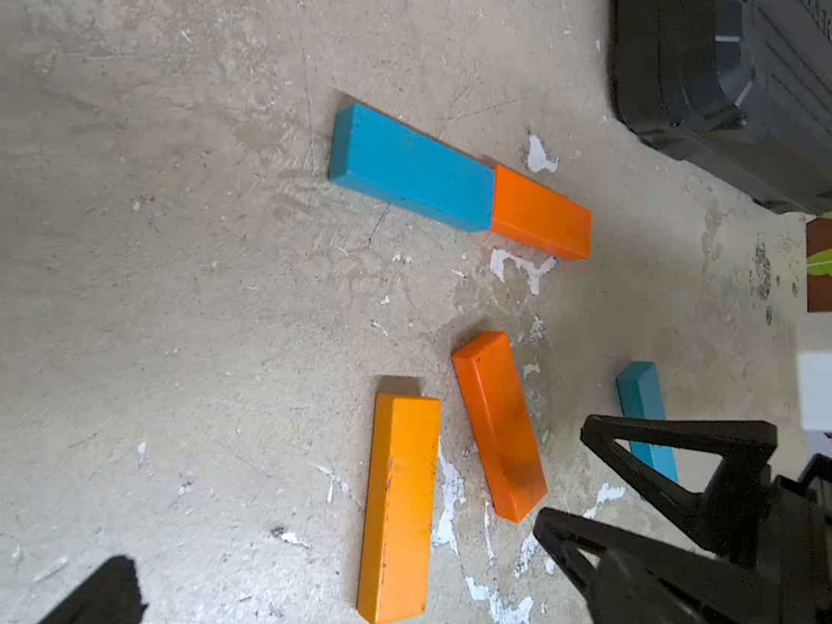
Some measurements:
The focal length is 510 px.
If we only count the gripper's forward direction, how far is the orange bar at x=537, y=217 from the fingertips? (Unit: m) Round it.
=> About 0.21 m
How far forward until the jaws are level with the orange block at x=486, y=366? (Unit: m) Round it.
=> About 0.15 m
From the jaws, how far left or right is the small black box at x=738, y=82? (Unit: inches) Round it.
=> Right: 9 in
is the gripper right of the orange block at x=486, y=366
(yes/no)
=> No
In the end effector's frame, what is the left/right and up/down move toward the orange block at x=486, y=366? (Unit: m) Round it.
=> Right: 0.06 m and down: 0.05 m
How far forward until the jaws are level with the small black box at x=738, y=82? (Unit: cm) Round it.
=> About 27 cm
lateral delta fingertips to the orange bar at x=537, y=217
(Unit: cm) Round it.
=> Right: 9 cm
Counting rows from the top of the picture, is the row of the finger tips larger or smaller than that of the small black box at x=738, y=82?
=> Larger
